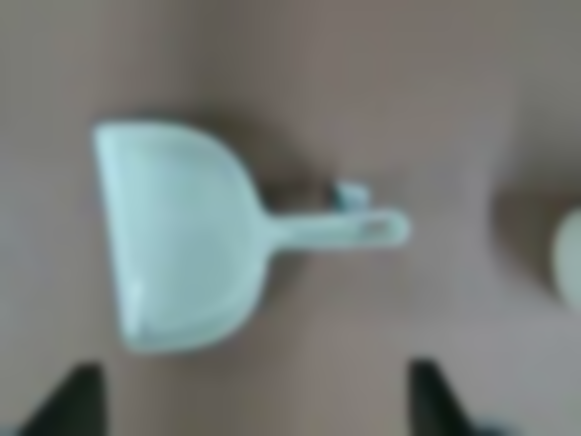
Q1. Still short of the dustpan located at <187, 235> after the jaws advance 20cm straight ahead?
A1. Yep

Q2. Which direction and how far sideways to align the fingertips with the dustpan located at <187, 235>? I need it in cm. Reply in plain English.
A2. Should be 9.9cm left.

